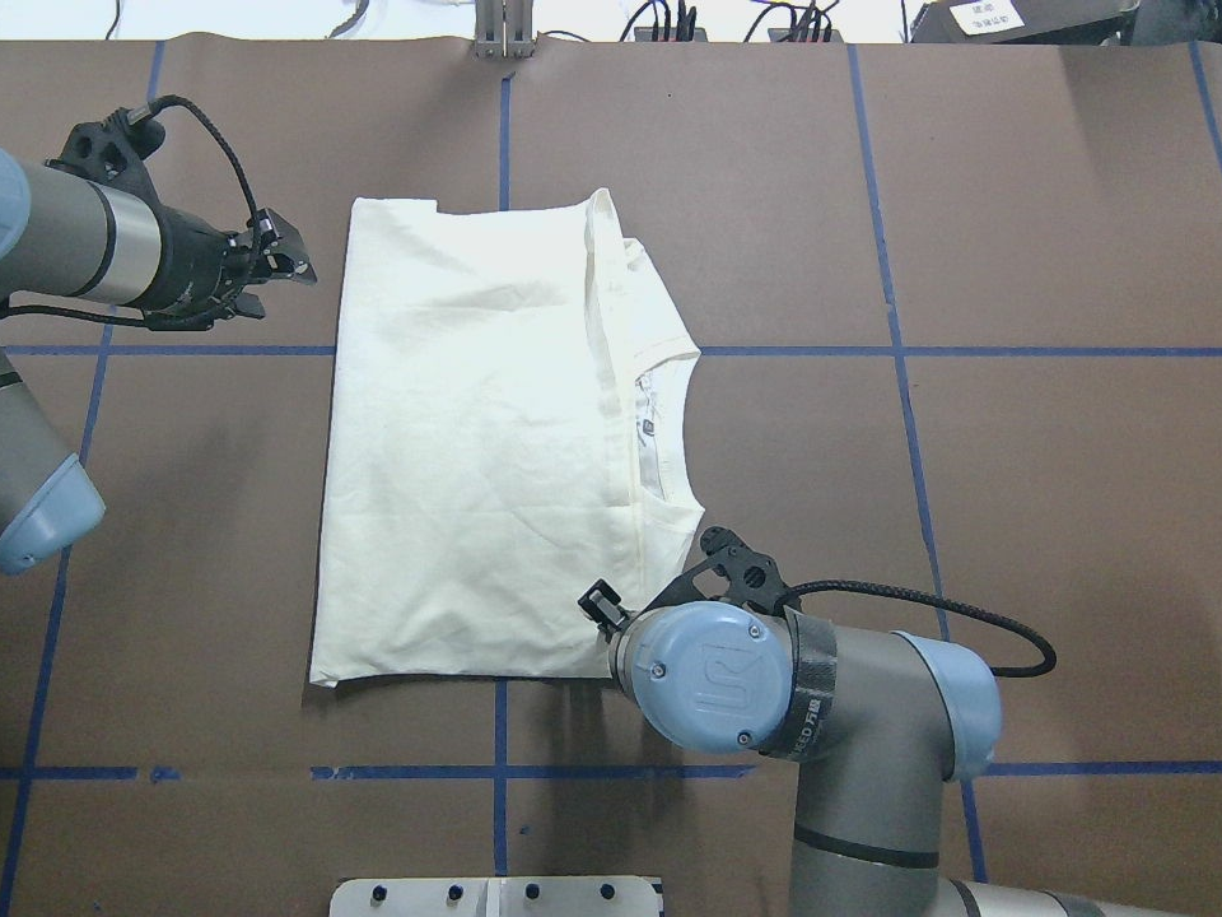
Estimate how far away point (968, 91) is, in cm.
102.2
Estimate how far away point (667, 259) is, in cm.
93.9
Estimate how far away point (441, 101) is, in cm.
101.4
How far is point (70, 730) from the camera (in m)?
0.764
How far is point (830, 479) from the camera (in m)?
0.854
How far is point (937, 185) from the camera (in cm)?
97.6
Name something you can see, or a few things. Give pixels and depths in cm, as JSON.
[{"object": "white cotton t-shirt", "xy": [509, 387], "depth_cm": 87.5}, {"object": "aluminium frame post", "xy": [503, 29], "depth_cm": 99.2}, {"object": "black power adapter box", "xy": [937, 22], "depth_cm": 111.7}]
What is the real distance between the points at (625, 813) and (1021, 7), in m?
1.091
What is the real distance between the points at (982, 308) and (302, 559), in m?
0.732
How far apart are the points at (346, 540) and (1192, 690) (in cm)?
76.4
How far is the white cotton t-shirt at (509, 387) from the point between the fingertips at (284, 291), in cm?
23.2
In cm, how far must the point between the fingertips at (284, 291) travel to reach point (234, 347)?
15.4
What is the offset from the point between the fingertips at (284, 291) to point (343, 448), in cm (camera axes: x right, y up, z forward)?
3.6, -13.6, 7.1
